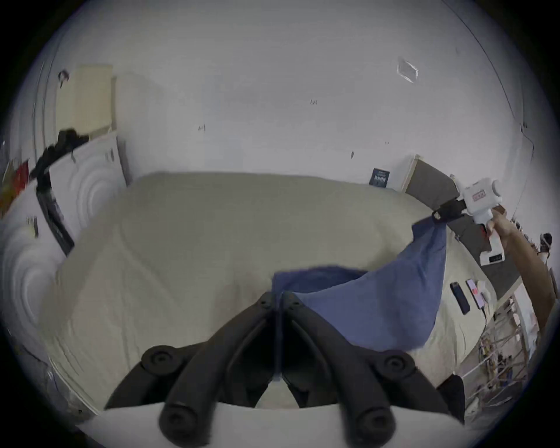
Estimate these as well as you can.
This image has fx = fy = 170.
[request] Estimate how far from the lens the spot at pixel 323,190 is. Reply in plain English.
[reply] The distance from the camera to the spot at pixel 323,190 is 875 millimetres.
[request] Tell me how far into the scene the spot at pixel 251,241 sits, measured from the camera. Reply in plain English.
[reply] The depth at the spot at pixel 251,241 is 490 millimetres.
[request] Give the depth of the spot at pixel 273,197 relative to the camera. Reply in plain English.
[reply] In camera coordinates, the spot at pixel 273,197 has a depth of 736 millimetres.
[request] Range to the spot at pixel 195,235? Reply in plain English.
[reply] The depth at the spot at pixel 195,235 is 478 millimetres.
[request] What's nearer the camera in this picture, the spot at pixel 358,238 or the spot at pixel 199,150? Reply in plain English.
[reply] The nearer to the camera, of the spot at pixel 358,238 and the spot at pixel 199,150, is the spot at pixel 358,238.
[request] how far the spot at pixel 251,241 from the spot at pixel 199,150
Reply in plain English.
[reply] The vector from the spot at pixel 251,241 to the spot at pixel 199,150 has a length of 764 millimetres.
